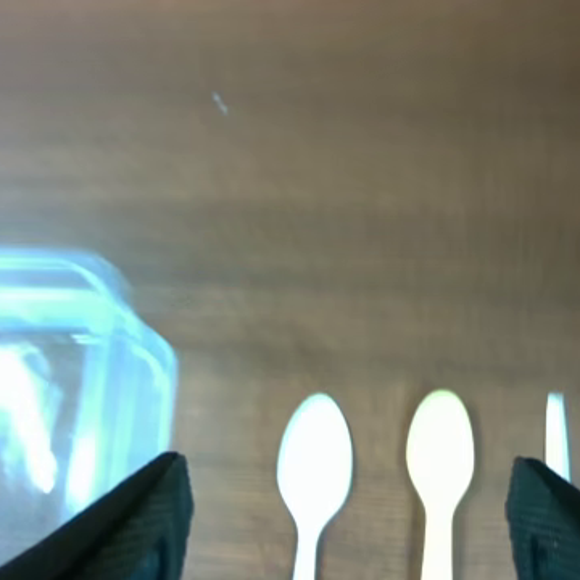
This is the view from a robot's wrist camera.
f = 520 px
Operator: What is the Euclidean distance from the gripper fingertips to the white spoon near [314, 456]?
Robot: My estimate: 7.2 inches.
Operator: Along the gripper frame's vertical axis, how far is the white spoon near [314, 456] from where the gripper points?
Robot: Move the gripper 4.7 inches down.
